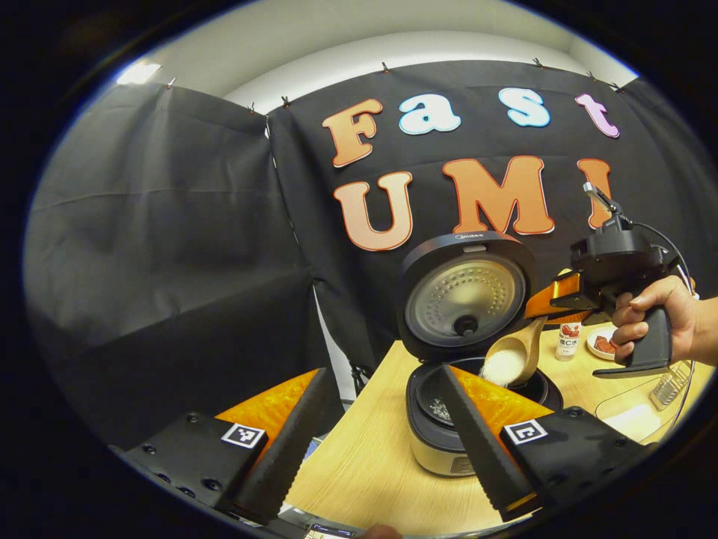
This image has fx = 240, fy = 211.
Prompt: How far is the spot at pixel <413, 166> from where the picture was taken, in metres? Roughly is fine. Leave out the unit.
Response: 0.74

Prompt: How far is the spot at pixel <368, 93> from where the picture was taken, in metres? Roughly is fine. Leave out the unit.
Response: 0.76

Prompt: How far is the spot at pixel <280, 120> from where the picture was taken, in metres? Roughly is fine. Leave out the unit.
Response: 0.97

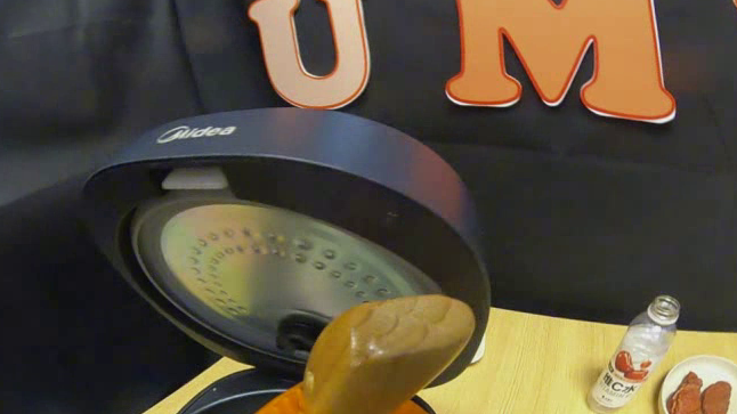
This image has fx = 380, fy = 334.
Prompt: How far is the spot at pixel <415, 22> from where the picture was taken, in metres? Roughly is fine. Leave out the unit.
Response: 0.52

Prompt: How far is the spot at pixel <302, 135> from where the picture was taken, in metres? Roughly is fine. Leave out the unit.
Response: 0.11

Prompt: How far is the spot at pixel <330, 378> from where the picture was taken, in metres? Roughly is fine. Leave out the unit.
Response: 0.08

